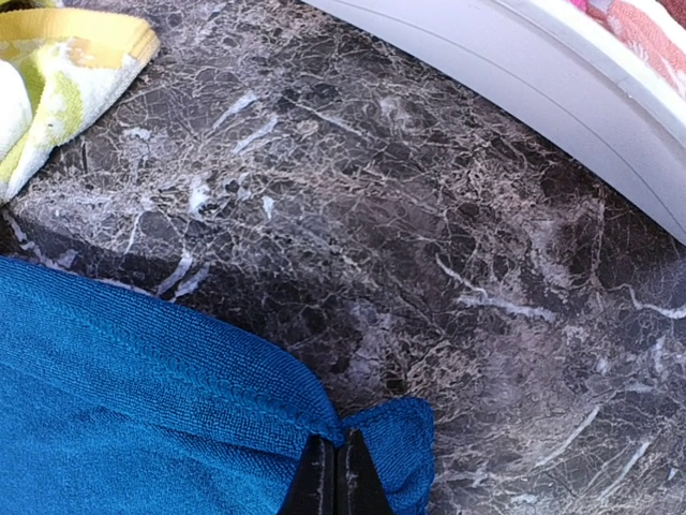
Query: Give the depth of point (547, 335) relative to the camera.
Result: 137 millimetres
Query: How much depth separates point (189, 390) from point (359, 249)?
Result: 32 millimetres
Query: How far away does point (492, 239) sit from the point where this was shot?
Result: 141 millimetres
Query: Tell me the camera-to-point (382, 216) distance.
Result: 142 millimetres
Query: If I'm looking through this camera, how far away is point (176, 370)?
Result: 108 millimetres
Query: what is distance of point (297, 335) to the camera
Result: 139 millimetres
